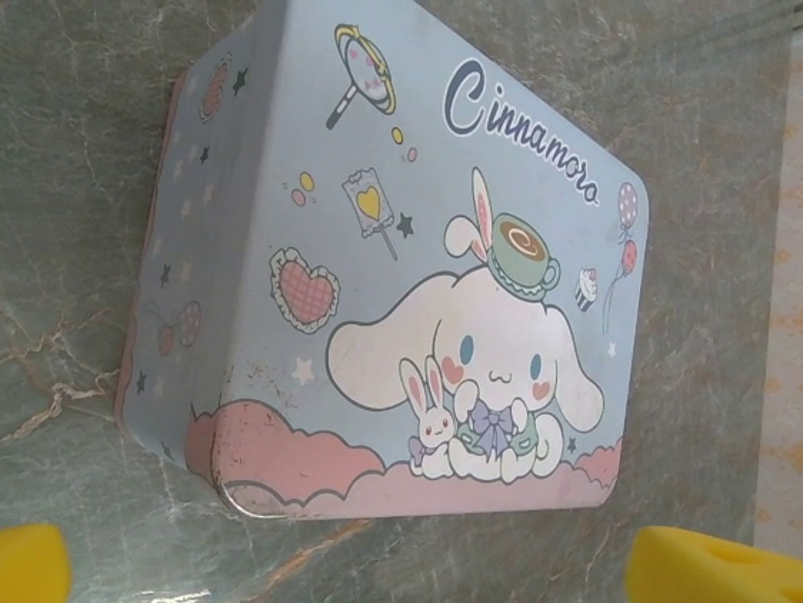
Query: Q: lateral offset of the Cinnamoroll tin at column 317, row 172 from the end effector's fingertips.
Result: Centering the tool tip on the Cinnamoroll tin at column 317, row 172 calls for a sideways translation of 0.7 cm left.
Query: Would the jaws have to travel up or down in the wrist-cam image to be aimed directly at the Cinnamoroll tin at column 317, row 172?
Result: In the camera picture, the vertical way to aim at the Cinnamoroll tin at column 317, row 172 is up.
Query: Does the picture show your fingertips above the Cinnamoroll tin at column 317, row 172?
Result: No.
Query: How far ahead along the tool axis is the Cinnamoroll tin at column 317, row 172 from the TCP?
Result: Only counting the approach direction, the Cinnamoroll tin at column 317, row 172 is forward of the fingertip plane by 5.8 cm.
